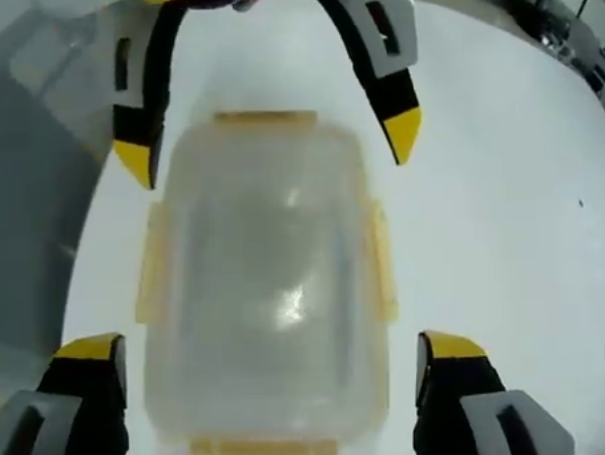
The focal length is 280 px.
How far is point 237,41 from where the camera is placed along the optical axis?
303 mm

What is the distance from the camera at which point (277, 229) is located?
20.8cm

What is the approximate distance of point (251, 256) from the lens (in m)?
0.199

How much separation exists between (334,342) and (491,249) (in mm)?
164

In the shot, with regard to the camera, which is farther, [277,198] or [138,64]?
[277,198]

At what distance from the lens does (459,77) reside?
314mm

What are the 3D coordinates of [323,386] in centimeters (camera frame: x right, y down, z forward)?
(1.7, 10.7, 16.8)

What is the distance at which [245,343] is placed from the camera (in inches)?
6.88

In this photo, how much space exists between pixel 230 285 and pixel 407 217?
0.483 ft

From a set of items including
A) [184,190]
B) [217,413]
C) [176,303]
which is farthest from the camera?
[184,190]

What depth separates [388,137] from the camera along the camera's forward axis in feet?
0.431

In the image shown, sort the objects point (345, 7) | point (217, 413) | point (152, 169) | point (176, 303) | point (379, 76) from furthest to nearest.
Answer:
point (176, 303) → point (217, 413) → point (152, 169) → point (379, 76) → point (345, 7)

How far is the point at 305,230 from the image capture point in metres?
0.209

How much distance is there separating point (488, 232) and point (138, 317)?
30.1cm

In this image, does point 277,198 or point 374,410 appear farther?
point 277,198

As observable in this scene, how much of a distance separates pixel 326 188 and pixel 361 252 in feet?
0.191

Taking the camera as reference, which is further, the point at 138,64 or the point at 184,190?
the point at 184,190

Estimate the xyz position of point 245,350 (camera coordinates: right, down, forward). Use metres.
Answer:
(-0.036, 0.083, 0.173)

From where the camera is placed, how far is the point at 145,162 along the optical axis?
0.125m

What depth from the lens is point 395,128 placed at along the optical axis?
0.411ft

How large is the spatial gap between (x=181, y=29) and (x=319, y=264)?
1.282ft

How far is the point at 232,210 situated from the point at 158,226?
0.060m

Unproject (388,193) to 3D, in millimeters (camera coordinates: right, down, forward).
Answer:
(73, -27, 227)
